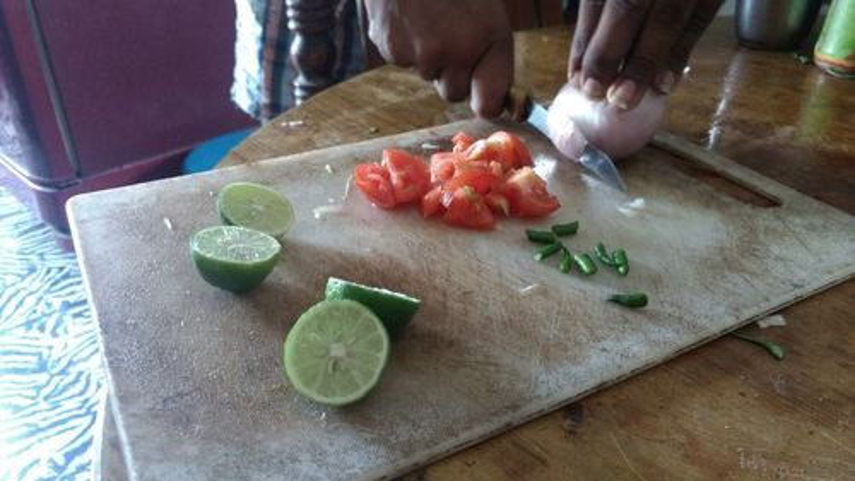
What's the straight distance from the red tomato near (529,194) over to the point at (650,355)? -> 14.7 centimeters
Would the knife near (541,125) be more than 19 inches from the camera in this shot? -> yes
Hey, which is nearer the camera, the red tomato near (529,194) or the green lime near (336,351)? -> the green lime
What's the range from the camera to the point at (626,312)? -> 59.1 centimeters
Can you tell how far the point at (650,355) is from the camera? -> 56.1 centimeters
